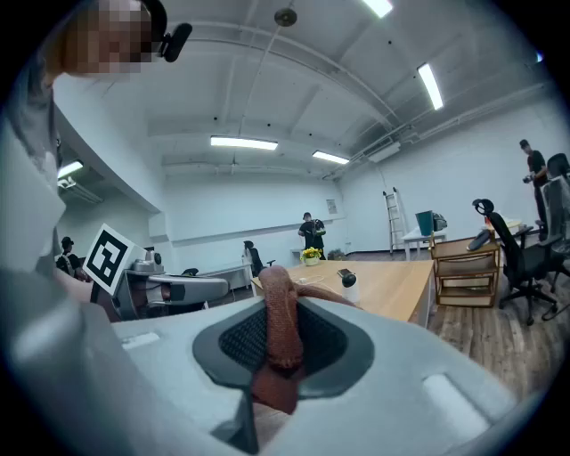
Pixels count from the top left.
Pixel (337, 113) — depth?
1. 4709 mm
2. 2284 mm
2. 2284 mm
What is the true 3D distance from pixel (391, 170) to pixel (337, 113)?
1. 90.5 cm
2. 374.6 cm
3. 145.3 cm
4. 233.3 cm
4. 233.3 cm
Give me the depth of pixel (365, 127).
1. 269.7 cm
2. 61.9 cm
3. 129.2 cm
1. 269.7 cm
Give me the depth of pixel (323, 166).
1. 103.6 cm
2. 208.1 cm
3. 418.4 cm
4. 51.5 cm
3. 418.4 cm
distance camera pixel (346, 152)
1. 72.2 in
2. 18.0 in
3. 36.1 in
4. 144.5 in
4. 144.5 in
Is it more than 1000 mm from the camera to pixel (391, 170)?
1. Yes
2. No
1. Yes
